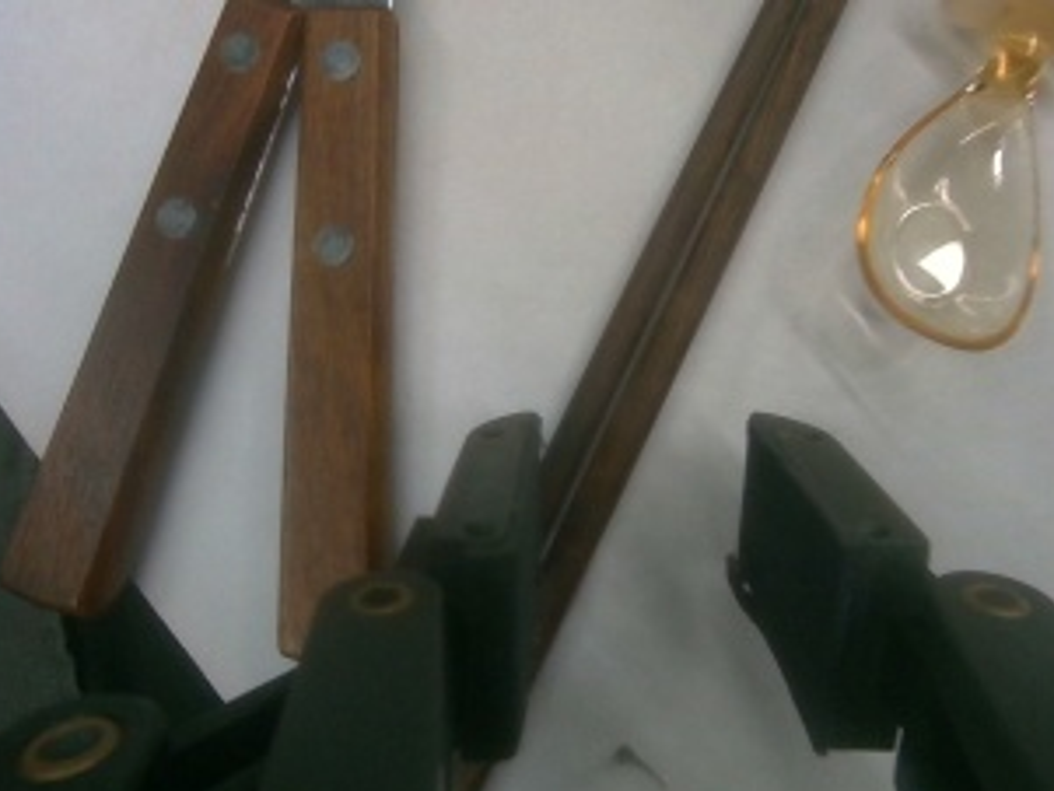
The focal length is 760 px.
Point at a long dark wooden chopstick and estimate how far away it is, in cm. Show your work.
Location: (649, 334)
Endpoints: (620, 299), (696, 334)
Apparent span = sqrt((696 - 620)^2 + (334 - 299)^2) = 84 px
Actual span ≈ 1.3 cm
Distance from the camera = focal length * actual span / apparent span = 760 * 1.3 / 84 = 11.8 cm
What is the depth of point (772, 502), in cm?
8.5
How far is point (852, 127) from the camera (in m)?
0.119
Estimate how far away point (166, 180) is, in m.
0.113
